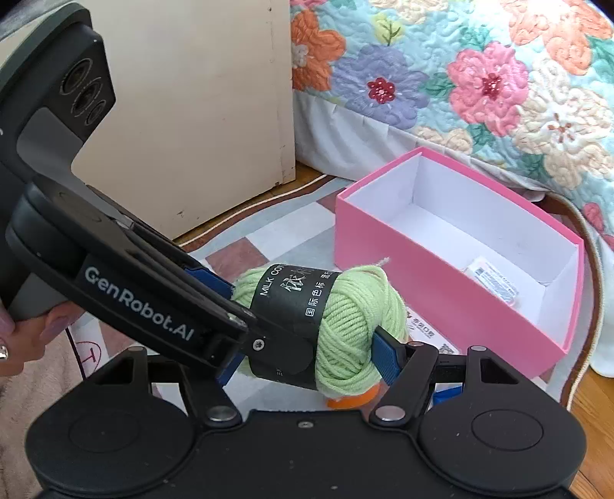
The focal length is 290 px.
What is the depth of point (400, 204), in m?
0.43
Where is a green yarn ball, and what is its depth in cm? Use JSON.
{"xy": [363, 302], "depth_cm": 13.2}
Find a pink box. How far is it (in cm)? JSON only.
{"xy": [425, 212], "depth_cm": 44.5}
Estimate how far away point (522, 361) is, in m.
0.20
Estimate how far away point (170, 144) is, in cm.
32.7
